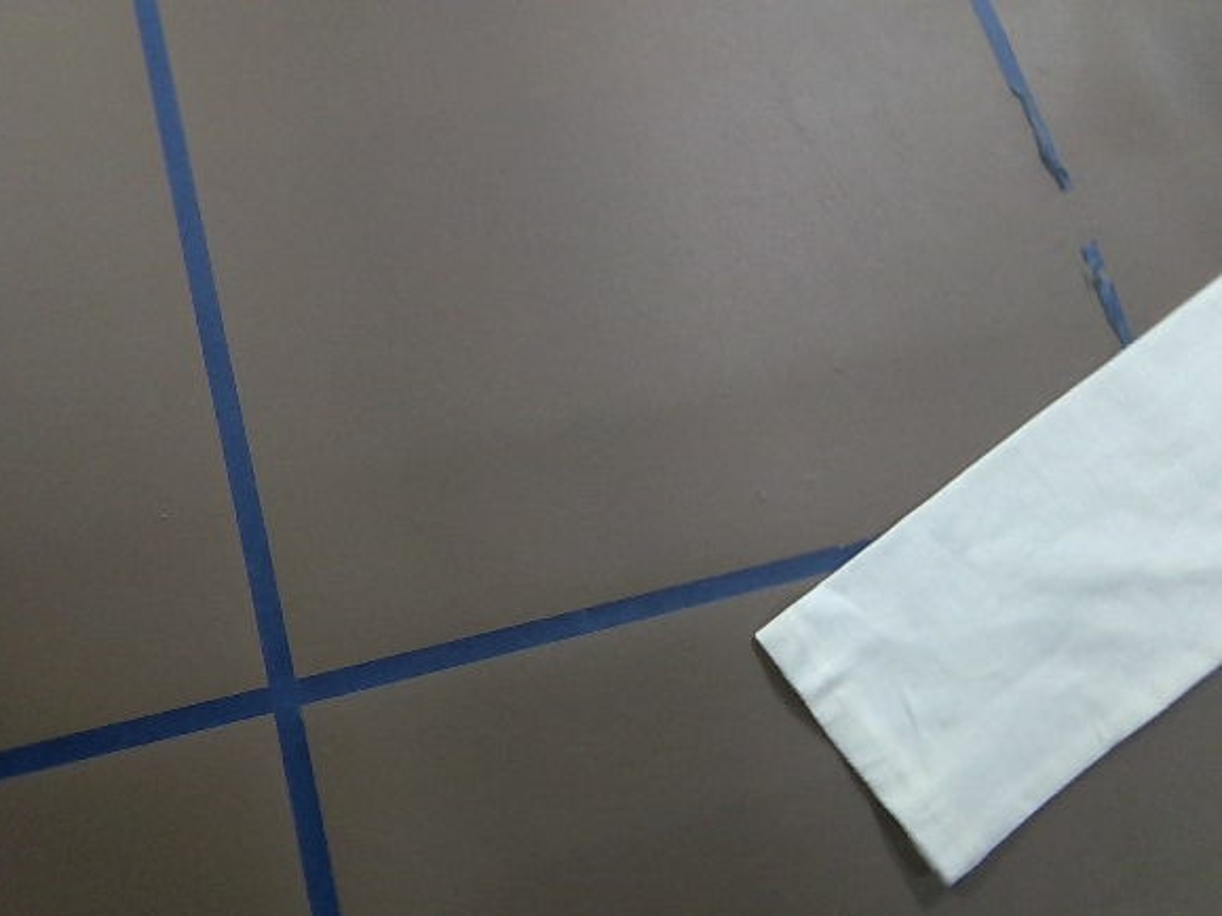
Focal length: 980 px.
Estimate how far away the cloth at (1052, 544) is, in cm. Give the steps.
True size ≈ 12.8 cm
Edge pixels: (984, 456), (1173, 699)
Size in pixels = √((1173 − 984)² + (699 − 456)²) = 308 px
Depth = focal length × true size ÷ size in pixels = 980 × 12.8 ÷ 308 = 40.7 cm
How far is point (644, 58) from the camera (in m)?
0.461
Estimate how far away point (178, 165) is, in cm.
41.8
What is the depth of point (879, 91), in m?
0.473
